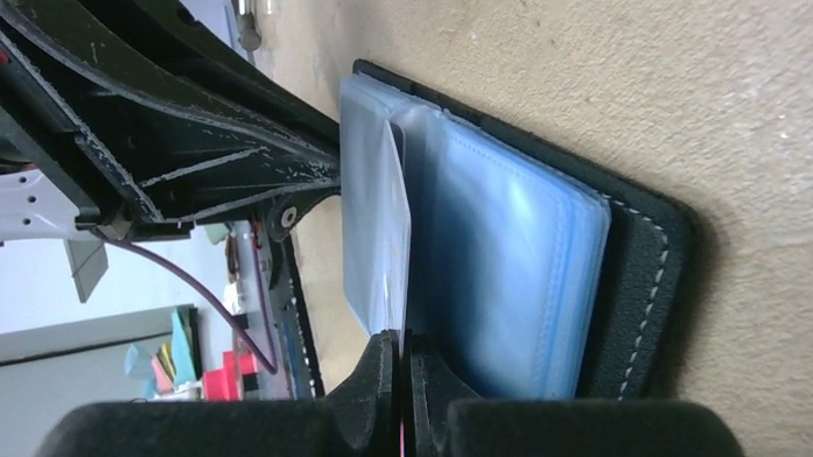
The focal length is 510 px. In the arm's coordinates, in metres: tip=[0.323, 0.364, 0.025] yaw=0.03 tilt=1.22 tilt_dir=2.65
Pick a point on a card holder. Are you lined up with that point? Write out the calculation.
Card holder: at (651, 229)
Going straight down, the gripper lands at: (452, 337)
Error right in the picture ≈ 0.072 m
Error up in the picture ≈ 0.052 m
Picture right, in the arm's axes = (cos(yaw), sin(yaw)) = (cos(0.03), sin(0.03)) = (1.000, 0.030)
Picture up, in the arm's axes = (-sin(yaw), cos(yaw)) = (-0.030, 1.000)
Move = error right × picture right + error up × picture up = 0.072 × (1.000, 0.030) + 0.052 × (-0.030, 1.000) = (0.070, 0.054) m
New position = tip + move = (0.323, 0.364) + (0.070, 0.054) = (0.393, 0.418) m
Length of the move = √(0.070² + 0.054²) = 0.088 m
Lined up (within 0.02 m)? 0.088 ≥ 0.02, so no
